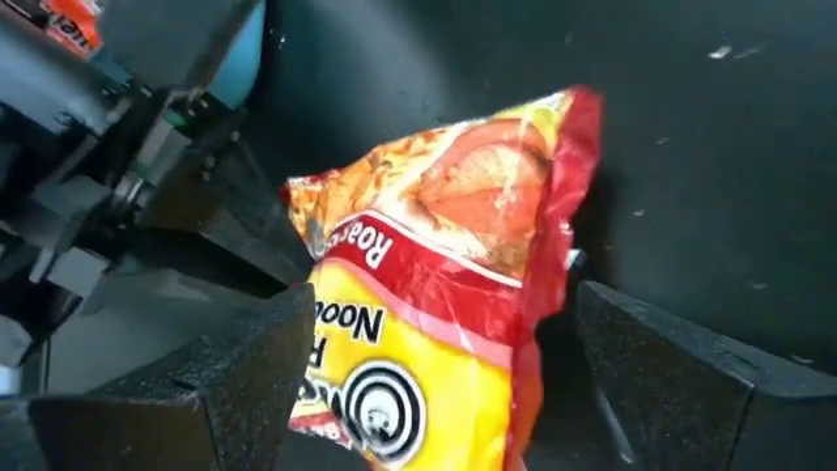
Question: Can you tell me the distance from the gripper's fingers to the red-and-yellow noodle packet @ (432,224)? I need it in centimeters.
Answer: About 2.4 centimeters

